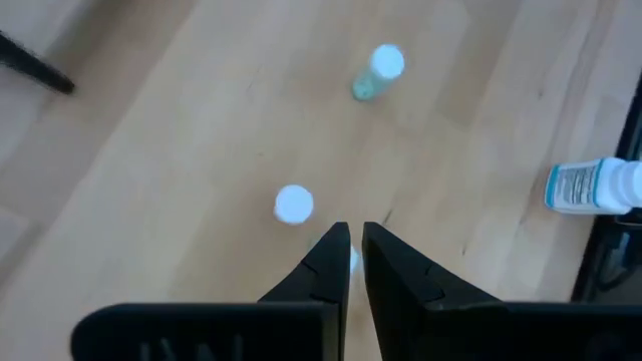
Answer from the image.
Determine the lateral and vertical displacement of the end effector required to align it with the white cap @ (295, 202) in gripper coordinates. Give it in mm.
left: 30 / down: 33
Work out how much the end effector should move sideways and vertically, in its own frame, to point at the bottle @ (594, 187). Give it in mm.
right: 240 / down: 49
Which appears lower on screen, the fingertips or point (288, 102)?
the fingertips
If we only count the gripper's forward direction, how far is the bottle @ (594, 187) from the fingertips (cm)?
18.4
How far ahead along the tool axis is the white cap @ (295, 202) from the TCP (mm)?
110
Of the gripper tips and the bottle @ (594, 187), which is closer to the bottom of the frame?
the gripper tips
